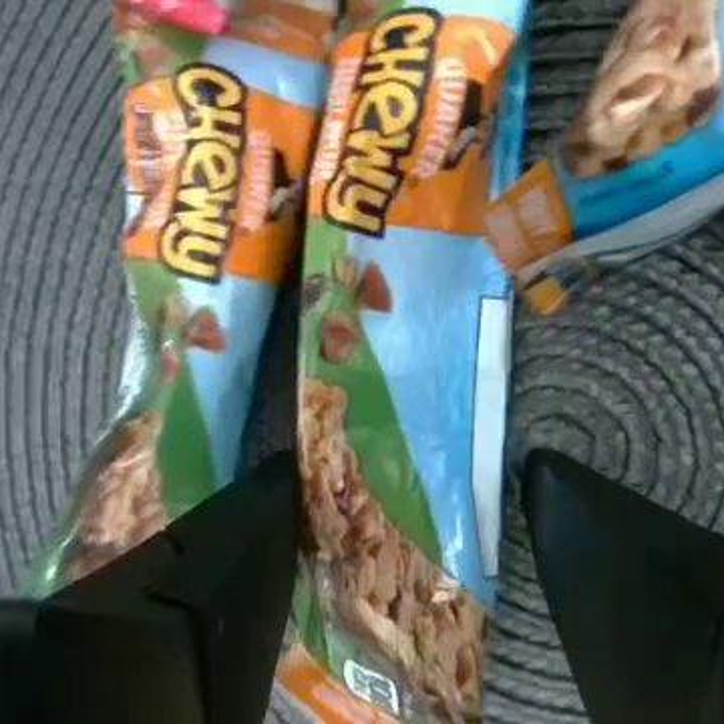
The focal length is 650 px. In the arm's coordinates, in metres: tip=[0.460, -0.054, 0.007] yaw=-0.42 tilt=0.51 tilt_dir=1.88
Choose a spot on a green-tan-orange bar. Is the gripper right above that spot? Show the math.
Green-tan-orange bar: pixel (395, 405)
Going straight down, the gripper lands at: (419, 482)
Error right in the picture ≈ 0.001 m
Error up in the picture ≈ 0.013 m
Picture right, in the arm's axes = (cos(yaw), sin(yaw)) = (cos(-0.42), sin(-0.42)) = (0.913, -0.408)
Picture up, in the arm's axes = (-sin(yaw), cos(yaw)) = (0.408, 0.913)
Move = error right * picture right + error up * picture up = 0.001 * (0.913, -0.408) + 0.013 * (0.408, 0.913) = (0.006, 0.011) m
New position = tip + move = (0.460, -0.054) + (0.006, 0.011) = (0.466, -0.043) m
Length of the move = sqrt(0.006^2 + 0.011^2) = 0.013 m
Lined up (within 0.02 m)? 0.013 < 0.02, so yes
